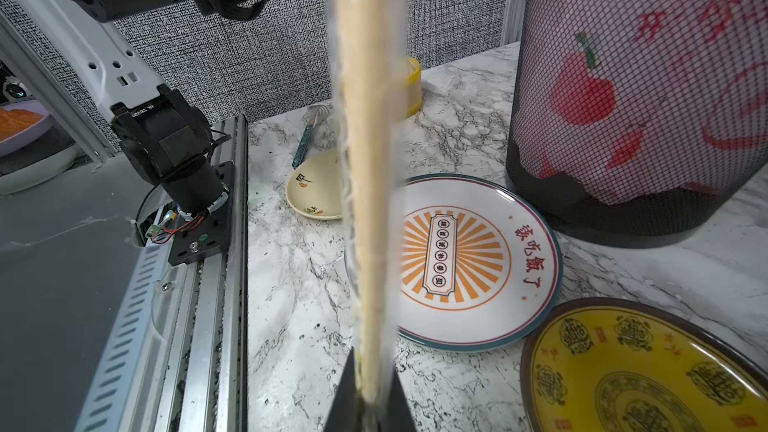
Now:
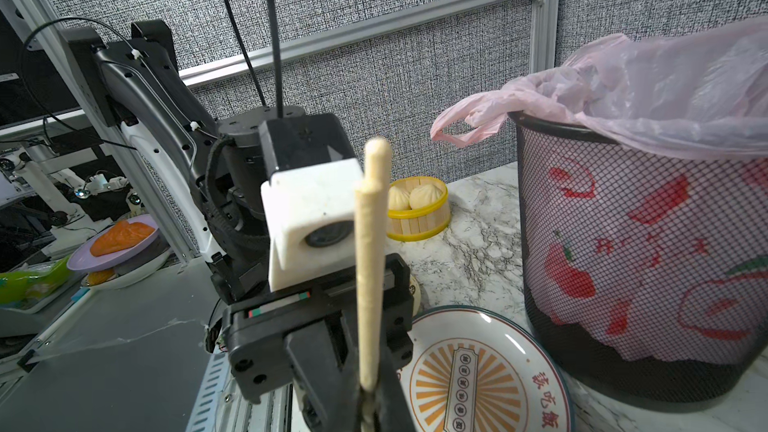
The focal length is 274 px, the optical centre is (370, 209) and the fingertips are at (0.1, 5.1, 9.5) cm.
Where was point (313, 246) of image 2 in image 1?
out of view
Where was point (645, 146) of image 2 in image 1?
out of view
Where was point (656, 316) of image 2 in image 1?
[680, 129]
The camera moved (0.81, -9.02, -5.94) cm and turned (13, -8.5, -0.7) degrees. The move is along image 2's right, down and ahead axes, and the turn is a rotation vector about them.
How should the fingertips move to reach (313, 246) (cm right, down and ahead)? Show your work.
Match in image 1: out of view, so can't triangulate
Depth by eye ≈ 9.5 cm
Right of the camera = (x - centre x) × depth / focal length = (313 - 370) × 9.5 / 274 = -2.0 cm
Down from the camera = (y - centre y) × depth / focal length = (246 - 209) × 9.5 / 274 = 1.3 cm
Offset = (right, down, depth) - fingertips = (-2.0, 1.3, 9.5) - (0.1, 5.1, 9.5) = (-2.1, -3.8, 0.0) cm
Would closing now pinch that exact spot? no
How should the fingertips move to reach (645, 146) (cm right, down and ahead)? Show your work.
Match in image 1: out of view, so can't triangulate
Depth by eye ≈ 15.7 cm
Right of the camera ≈ 15.9 cm
Down from the camera ≈ -3.4 cm
Offset = (right, down, depth) - fingertips = (15.9, -3.4, 15.7) - (0.1, 5.1, 9.5) = (15.8, -8.5, 6.2) cm
Would closing now pinch that exact spot? no
